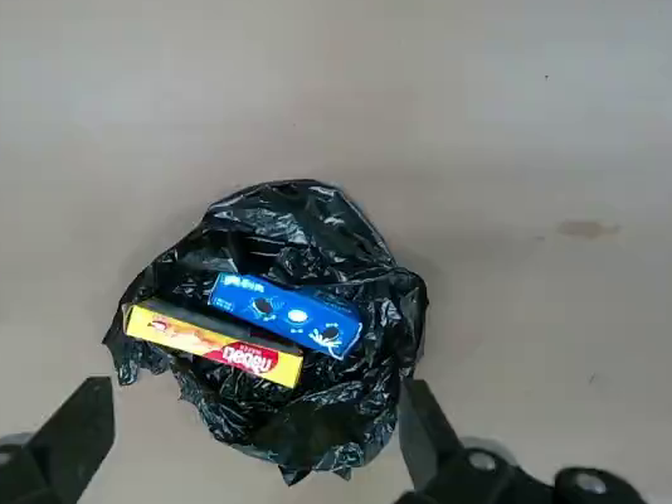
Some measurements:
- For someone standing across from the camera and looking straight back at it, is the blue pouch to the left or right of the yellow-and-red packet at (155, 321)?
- left
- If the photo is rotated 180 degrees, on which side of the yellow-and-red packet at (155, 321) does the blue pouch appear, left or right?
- left
